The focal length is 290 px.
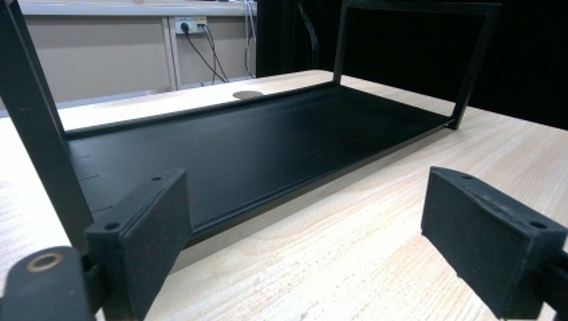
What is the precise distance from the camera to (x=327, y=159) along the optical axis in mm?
226

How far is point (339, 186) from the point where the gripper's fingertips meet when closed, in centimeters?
9.4

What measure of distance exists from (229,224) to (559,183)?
0.808ft

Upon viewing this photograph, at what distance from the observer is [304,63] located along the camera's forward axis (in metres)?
1.525

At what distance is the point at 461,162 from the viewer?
24.3 centimetres

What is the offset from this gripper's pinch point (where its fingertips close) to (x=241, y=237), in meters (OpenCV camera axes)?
(-0.032, 0.033, 0.041)

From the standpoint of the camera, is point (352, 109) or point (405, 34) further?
point (405, 34)

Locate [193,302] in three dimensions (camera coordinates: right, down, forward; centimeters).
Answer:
(-3.7, 5.9, 11.9)

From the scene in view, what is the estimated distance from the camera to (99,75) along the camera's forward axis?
126.9cm

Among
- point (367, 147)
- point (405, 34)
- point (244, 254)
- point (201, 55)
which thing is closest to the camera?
point (244, 254)

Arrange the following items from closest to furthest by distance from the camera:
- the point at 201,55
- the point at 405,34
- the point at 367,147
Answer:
the point at 367,147 → the point at 405,34 → the point at 201,55

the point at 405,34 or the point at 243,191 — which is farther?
the point at 405,34

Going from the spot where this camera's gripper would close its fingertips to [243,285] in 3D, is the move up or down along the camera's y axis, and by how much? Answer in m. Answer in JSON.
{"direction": "down", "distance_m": 0.047}

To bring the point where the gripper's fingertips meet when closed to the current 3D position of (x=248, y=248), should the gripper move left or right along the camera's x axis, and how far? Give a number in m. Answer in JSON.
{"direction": "left", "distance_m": 0.027}

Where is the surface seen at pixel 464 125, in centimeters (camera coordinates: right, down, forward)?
(20.3, -4.1, 32.5)

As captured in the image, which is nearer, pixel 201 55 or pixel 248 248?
pixel 248 248

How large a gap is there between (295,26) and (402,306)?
1.568 meters

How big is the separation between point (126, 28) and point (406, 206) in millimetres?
1442

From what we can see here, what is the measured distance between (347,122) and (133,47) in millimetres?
1335

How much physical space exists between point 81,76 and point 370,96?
131.2 cm

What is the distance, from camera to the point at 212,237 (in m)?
0.153

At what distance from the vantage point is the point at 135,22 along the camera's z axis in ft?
4.152

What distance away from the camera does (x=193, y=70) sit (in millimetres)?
1554

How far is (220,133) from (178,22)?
135.8 centimetres

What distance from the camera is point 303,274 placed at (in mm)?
134

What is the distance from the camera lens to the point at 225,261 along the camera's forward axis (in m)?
0.139

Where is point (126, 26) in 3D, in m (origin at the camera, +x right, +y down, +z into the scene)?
(-0.679, -0.585, 1.248)
